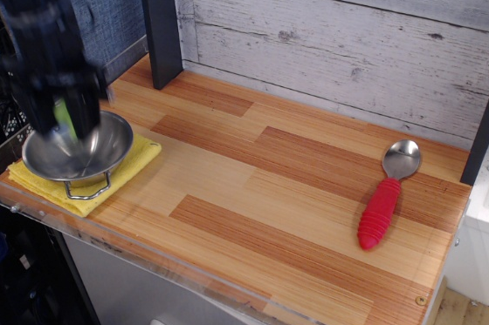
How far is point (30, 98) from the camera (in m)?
0.441
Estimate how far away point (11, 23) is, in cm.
38.7
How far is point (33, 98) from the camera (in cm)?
44.4
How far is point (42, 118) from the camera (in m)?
0.459
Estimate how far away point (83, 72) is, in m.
0.413
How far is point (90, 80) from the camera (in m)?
0.432
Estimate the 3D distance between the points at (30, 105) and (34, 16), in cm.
8.3
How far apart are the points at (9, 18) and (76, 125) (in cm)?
9.5
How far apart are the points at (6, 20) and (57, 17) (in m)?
0.037
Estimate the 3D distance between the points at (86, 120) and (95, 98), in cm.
2.1
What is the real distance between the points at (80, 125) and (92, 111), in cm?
2.3
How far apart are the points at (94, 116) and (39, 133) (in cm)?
5.1
